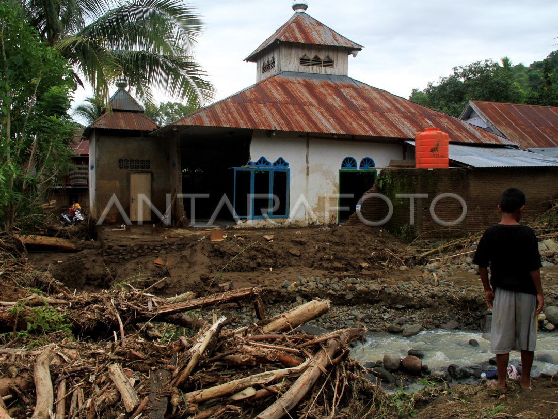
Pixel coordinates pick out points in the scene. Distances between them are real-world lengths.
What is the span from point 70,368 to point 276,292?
20.2 feet

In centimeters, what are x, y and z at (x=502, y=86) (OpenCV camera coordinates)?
(1284, -706, 2766)

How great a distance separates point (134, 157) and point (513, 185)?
1181 cm

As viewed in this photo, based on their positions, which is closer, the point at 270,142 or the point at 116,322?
the point at 116,322

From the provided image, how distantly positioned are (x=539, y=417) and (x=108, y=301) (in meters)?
3.82

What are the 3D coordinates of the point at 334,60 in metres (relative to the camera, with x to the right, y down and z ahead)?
(2.14, -5.76, 18.69)

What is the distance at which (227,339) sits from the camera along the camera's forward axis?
392 cm

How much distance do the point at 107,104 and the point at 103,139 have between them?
4.31m

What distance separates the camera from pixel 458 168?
12.4m

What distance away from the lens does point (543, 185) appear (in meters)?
13.0

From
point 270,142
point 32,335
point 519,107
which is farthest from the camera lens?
point 519,107

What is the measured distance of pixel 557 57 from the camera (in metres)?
50.8

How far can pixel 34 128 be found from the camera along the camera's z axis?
956 cm

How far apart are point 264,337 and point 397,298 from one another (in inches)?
223

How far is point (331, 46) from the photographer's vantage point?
1841 cm

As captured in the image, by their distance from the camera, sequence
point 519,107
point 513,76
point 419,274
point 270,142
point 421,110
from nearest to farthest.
point 419,274 < point 270,142 < point 421,110 < point 519,107 < point 513,76

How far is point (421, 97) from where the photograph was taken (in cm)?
3261

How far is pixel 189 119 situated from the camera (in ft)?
44.3

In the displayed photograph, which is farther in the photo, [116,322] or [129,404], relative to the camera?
[116,322]

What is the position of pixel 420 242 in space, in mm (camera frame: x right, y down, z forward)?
(3606, 826, 12240)

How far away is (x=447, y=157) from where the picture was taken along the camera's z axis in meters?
12.8

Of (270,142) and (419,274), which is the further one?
(270,142)

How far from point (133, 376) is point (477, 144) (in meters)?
16.0
